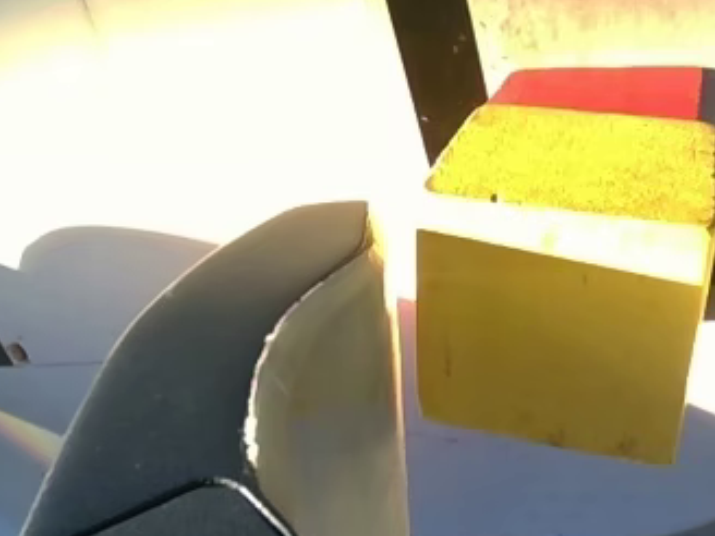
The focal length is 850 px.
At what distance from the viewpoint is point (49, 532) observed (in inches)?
2.83

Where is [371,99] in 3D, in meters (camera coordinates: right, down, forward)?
(0.003, -0.039, 0.199)

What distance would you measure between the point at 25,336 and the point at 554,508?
0.590ft

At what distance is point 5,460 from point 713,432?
0.839 feet

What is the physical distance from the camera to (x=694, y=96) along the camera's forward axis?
15.4 cm

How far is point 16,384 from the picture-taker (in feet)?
0.987

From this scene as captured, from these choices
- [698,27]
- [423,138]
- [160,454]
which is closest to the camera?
[160,454]

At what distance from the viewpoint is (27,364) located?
0.294 meters

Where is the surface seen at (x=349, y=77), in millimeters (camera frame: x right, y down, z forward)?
(-2, -44, 199)

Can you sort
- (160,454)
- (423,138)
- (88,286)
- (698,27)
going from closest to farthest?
(160,454) → (698,27) → (423,138) → (88,286)

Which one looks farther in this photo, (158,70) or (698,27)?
(158,70)

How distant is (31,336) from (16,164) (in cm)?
6.4

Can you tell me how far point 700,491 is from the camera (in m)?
0.217

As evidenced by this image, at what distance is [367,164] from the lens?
208 mm

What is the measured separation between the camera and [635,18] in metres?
0.170

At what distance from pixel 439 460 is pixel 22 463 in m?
0.171

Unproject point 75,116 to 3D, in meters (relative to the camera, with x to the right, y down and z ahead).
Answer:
(-0.077, -0.041, 0.234)

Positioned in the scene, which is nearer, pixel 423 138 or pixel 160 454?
pixel 160 454

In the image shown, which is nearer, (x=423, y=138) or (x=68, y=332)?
(x=423, y=138)

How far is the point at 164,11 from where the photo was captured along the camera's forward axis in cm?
20.9

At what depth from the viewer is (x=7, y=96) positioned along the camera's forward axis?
0.789 ft

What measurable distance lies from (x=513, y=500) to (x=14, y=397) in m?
0.181

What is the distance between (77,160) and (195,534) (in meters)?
0.191
